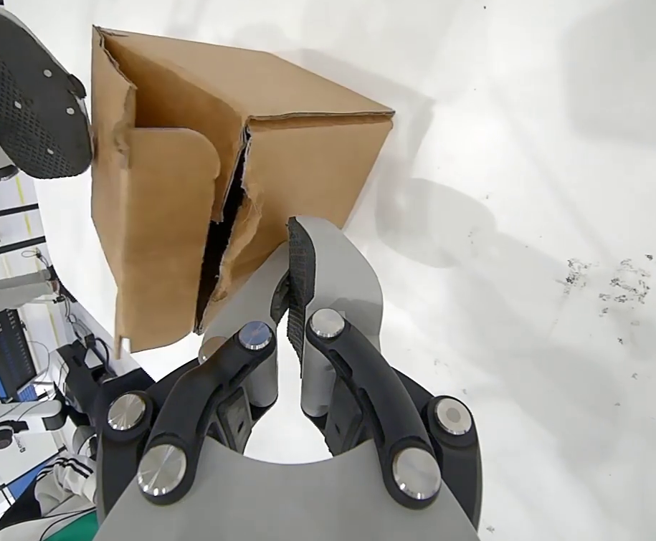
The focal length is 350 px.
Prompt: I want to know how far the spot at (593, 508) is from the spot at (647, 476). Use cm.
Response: 2.9 centimetres

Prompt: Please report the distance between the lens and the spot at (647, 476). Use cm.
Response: 13.0 centimetres

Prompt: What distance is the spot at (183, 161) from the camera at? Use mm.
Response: 97 millimetres

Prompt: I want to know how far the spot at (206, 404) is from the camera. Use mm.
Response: 69 millimetres

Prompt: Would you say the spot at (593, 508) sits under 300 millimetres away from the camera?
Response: Yes

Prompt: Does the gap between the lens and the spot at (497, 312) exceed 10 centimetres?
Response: Yes

